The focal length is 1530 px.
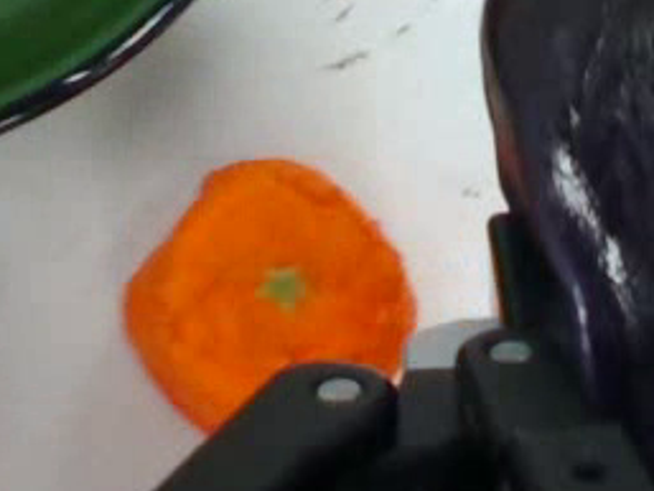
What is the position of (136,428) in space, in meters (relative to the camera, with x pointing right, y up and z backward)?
(-0.041, -0.039, -0.342)

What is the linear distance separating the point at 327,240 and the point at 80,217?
7.0cm

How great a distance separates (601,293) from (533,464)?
1.99 inches

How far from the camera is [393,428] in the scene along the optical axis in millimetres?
149

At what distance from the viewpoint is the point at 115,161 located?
346 millimetres

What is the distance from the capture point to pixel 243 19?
1.154 feet

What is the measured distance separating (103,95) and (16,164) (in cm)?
2.4

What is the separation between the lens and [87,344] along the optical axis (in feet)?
1.12

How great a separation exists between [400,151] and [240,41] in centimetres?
4.5

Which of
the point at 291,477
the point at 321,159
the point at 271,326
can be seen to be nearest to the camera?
the point at 291,477

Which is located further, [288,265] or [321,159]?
[321,159]

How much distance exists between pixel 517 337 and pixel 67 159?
0.20 metres

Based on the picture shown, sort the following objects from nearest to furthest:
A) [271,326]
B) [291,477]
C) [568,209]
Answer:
[291,477], [568,209], [271,326]

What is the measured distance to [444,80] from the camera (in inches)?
13.96

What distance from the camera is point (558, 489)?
0.391 feet

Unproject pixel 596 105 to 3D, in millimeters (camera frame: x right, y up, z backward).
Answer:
(31, 16, -173)

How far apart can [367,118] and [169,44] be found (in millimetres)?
48

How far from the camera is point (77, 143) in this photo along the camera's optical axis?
0.35m

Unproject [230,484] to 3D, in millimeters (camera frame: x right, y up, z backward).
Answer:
(-8, -20, -132)

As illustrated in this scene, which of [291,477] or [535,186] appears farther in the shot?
[535,186]

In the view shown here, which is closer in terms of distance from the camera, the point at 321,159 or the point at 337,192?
the point at 337,192

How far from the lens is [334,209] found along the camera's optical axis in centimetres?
30.4

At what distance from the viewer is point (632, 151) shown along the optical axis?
173 mm
